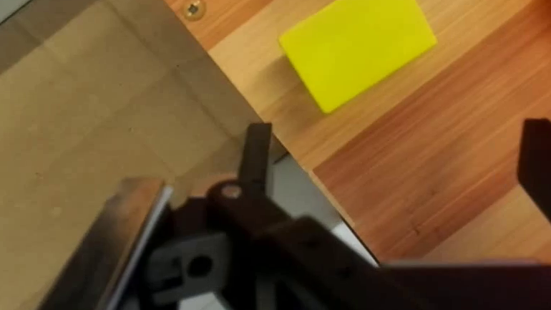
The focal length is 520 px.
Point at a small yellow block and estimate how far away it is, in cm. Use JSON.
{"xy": [358, 40], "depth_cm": 14.8}
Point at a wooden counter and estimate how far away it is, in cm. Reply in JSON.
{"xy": [455, 151], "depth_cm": 19.6}
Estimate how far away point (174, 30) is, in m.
0.26
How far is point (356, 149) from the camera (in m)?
0.19
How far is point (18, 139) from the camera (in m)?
0.27
